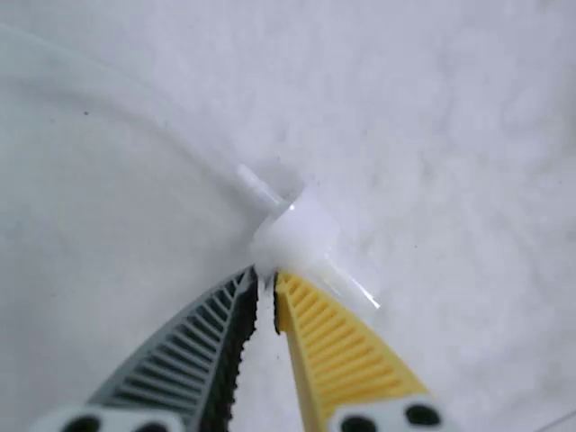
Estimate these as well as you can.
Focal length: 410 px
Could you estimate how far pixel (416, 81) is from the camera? 12.5 cm
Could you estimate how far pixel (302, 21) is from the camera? 12.6 cm
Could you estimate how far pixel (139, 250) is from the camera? 14.6 cm
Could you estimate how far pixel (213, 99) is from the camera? 13.4 cm
